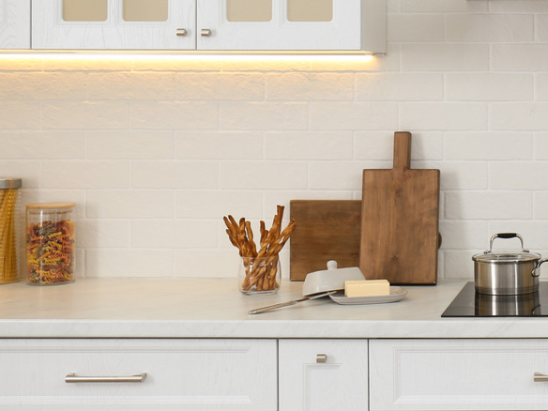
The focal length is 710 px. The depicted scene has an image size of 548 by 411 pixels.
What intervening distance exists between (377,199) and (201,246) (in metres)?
0.62

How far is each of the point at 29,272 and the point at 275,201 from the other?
828mm

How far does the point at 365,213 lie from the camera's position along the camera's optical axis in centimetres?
231

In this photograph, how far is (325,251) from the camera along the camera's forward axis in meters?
2.37

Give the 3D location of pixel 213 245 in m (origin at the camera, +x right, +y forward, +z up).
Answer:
(-0.21, 2.43, -0.14)

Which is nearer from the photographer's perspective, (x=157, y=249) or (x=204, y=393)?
(x=204, y=393)

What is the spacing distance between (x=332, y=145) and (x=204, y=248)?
1.84 feet

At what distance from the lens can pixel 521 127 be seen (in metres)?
2.36

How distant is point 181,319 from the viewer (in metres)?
1.78

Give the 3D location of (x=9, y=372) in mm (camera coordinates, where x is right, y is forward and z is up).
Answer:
(-662, 1787, -420)

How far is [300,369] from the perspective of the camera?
1.76 m

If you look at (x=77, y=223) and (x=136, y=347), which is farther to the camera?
(x=77, y=223)

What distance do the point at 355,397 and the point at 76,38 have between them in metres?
1.26

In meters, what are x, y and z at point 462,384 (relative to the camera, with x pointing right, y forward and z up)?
(0.47, 1.75, -0.44)

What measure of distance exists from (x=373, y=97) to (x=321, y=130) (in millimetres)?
209

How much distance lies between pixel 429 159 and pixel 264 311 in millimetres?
878

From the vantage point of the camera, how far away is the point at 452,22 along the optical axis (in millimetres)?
2346

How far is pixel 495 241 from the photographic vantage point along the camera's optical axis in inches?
93.5

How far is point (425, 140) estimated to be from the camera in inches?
93.4

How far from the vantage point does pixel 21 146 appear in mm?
2437

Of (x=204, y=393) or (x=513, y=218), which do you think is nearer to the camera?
(x=204, y=393)
